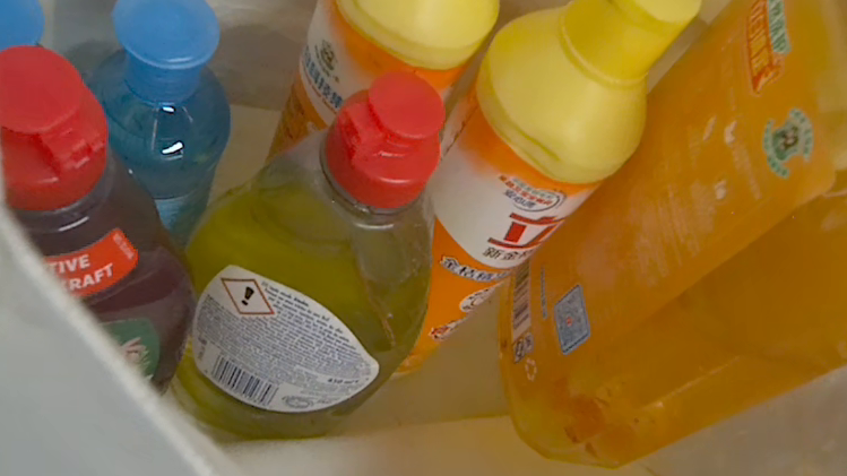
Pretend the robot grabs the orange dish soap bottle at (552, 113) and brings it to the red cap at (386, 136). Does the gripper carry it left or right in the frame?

left

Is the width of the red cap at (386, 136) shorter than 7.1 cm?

yep

